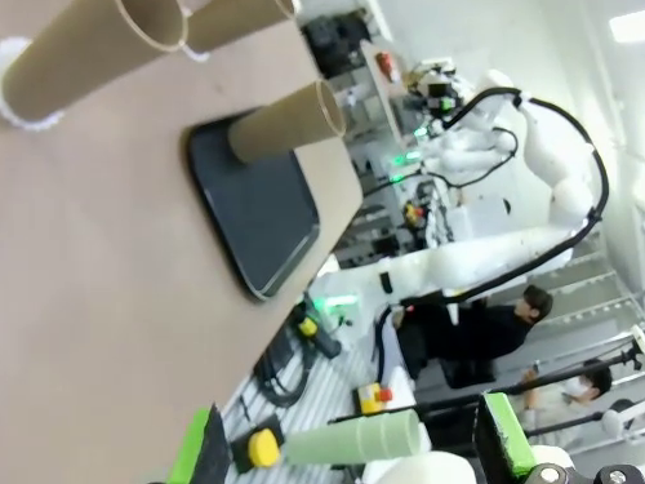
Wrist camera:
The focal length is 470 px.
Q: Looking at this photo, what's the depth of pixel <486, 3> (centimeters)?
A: Looks like 430.3 centimeters.
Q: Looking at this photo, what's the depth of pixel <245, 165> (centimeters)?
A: Looks like 71.0 centimeters.
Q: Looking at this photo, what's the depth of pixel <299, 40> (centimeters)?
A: Looks like 116.7 centimeters.
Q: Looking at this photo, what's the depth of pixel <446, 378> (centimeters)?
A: Looks like 334.2 centimeters.
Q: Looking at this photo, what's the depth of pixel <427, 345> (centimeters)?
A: Looks like 315.4 centimeters.
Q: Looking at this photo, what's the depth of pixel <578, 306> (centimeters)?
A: Looks like 438.6 centimeters.
